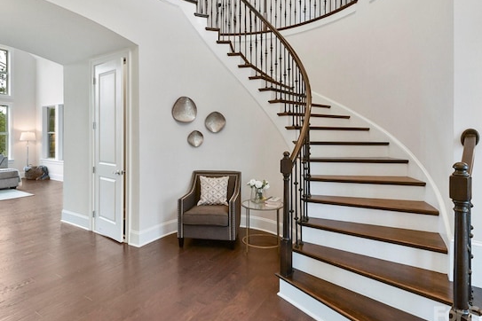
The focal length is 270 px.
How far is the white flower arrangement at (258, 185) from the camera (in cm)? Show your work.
Edge pixels: (246, 184), (269, 185)
Actual size ~ 27.1 cm
Size in pixels = sqrt((269 - 246)**2 + (185 - 184)**2) = 23 px
Distance = focal length * actual size / size in pixels = 270 * 27.1 / 23 = 318.1 cm
